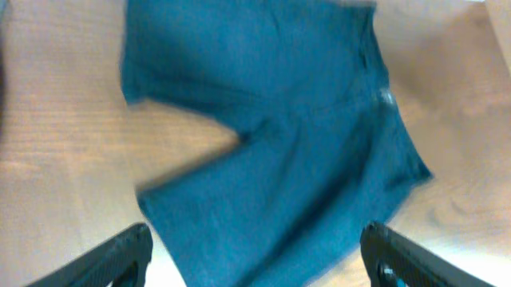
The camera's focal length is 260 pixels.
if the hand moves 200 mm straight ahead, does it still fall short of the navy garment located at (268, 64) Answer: Yes.
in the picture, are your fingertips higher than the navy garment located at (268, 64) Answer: No.
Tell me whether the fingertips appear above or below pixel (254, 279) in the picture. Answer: Above.
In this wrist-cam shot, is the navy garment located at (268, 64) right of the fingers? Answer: Yes.
